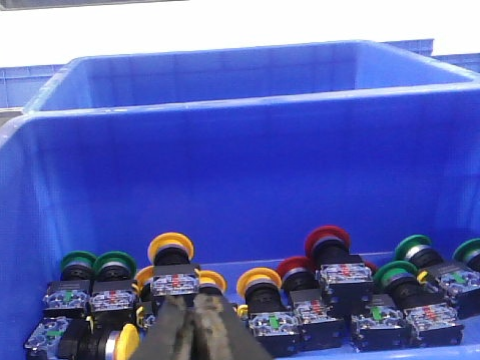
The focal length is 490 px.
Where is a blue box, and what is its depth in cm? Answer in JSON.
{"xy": [121, 80], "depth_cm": 71.4}
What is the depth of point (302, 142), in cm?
43.0
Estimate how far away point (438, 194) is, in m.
0.460
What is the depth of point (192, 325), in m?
0.111
